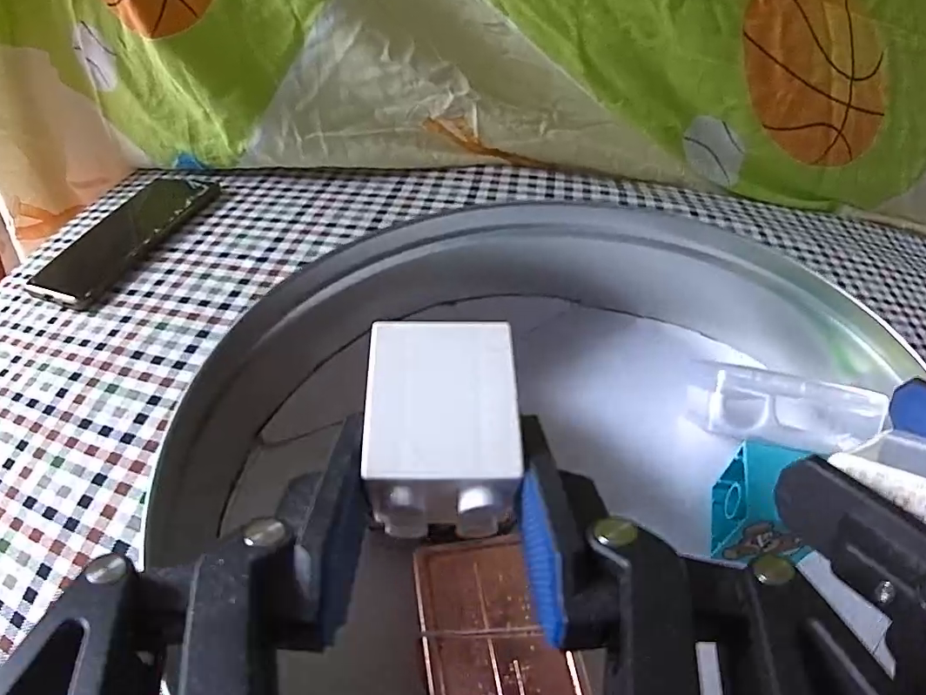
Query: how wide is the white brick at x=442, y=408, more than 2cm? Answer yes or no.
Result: Yes
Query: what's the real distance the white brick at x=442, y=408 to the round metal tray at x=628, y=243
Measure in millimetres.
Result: Approximately 163mm
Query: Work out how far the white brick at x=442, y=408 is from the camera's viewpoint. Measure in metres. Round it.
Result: Approximately 0.11m
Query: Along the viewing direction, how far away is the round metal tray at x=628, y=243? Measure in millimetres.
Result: Approximately 236mm
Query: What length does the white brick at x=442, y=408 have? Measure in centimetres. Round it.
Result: Approximately 5cm
